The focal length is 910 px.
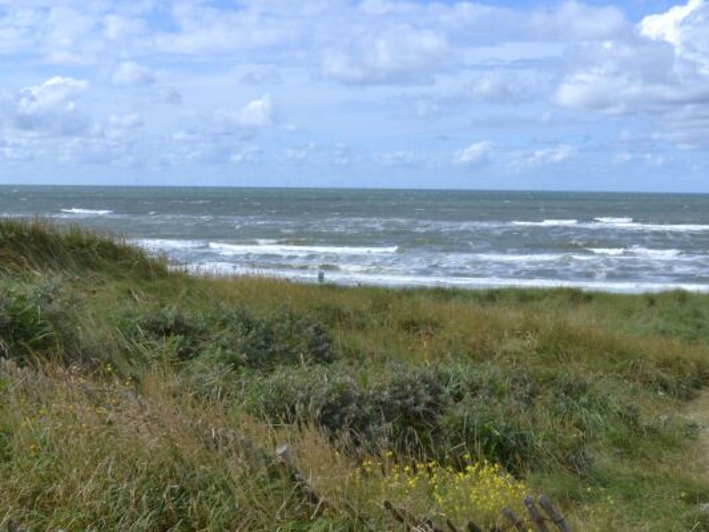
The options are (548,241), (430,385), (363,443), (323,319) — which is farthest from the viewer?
(548,241)

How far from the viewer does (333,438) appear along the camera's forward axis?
7464 millimetres

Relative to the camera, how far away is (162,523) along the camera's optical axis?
4883mm

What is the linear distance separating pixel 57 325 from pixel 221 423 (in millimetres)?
3762

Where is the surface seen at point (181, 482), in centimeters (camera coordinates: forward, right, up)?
(506, -96, -121)

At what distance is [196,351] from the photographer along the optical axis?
10.0 metres

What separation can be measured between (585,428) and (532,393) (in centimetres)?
79

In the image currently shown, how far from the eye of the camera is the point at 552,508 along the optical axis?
12.7 ft

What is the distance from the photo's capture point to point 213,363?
9182 millimetres

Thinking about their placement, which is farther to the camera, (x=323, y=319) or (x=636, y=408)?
(x=323, y=319)

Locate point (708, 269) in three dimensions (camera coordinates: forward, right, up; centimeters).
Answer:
(3480, 1356, -13)

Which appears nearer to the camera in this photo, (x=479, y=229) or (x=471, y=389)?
(x=471, y=389)

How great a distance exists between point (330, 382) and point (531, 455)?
186 cm

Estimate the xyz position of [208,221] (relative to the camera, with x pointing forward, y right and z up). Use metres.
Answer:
(63.09, -10.19, 3.10)

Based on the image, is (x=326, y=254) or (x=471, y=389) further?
(x=326, y=254)

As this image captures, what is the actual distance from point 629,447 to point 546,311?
10390 mm

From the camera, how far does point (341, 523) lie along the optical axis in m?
4.79

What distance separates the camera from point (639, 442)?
29.2 feet

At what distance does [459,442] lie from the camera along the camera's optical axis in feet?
25.6

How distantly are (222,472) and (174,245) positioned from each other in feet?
123

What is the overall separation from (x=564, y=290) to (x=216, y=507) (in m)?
19.2

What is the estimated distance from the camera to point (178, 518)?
491 centimetres

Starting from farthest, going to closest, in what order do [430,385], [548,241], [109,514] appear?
[548,241] > [430,385] > [109,514]
